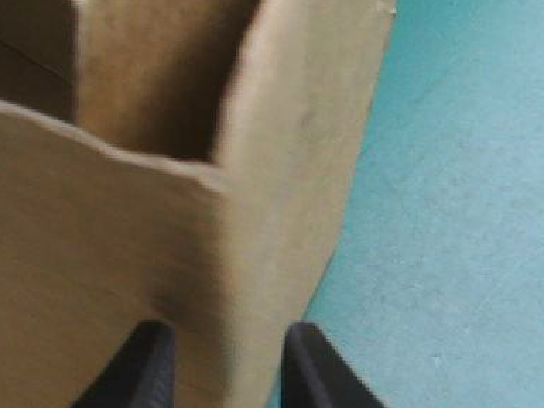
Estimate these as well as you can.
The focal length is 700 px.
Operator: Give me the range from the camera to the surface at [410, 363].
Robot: approximately 0.260 m
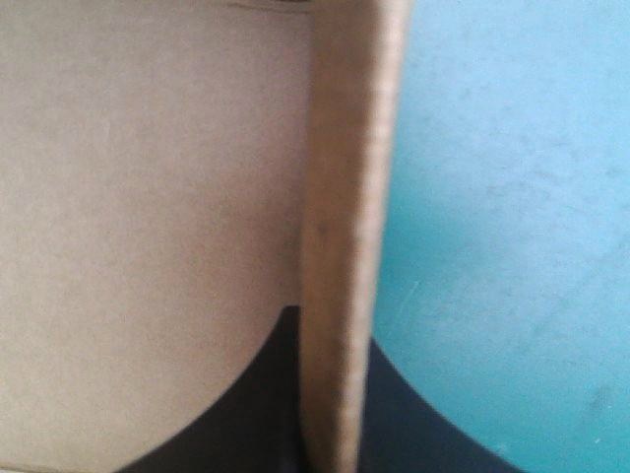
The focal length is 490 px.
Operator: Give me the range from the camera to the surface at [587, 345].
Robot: approximately 0.157 m
